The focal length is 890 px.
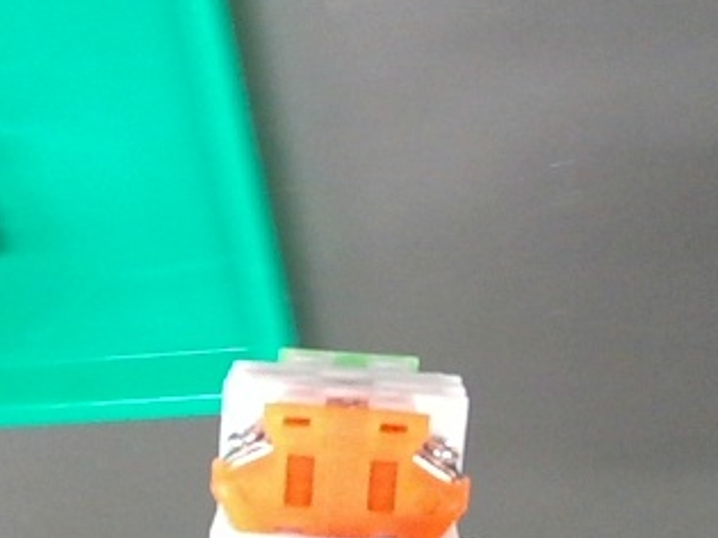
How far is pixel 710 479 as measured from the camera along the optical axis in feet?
1.70

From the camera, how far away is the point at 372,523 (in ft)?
0.41

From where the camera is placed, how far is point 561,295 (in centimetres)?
46.8

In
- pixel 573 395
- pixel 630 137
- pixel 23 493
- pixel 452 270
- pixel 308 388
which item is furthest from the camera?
pixel 23 493

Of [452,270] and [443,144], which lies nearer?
[443,144]

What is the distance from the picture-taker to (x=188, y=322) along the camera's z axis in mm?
498

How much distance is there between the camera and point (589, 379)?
1.613 feet

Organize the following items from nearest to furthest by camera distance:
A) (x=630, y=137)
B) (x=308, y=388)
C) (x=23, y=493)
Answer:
(x=308, y=388) → (x=630, y=137) → (x=23, y=493)

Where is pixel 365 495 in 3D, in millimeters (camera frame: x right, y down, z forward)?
(1, 32, 125)

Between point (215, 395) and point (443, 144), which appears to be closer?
point (443, 144)

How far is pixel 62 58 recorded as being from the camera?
1.423 ft

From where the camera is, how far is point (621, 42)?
40.3 cm

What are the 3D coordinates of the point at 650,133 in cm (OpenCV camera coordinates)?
(14.1, -6.5, 42.2)

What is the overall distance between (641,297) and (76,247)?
0.998 feet

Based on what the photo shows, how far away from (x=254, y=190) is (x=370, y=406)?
0.991ft

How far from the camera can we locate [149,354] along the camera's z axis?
51.1 cm

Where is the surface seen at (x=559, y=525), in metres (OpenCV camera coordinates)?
(0.126, 0.161, 0.544)

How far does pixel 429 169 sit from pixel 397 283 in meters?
0.07

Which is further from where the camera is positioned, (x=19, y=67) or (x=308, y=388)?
(x=19, y=67)

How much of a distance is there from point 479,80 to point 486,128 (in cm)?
2.4

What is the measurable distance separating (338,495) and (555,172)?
1.101ft

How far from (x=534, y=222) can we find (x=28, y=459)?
348 mm

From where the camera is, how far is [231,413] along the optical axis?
0.440ft
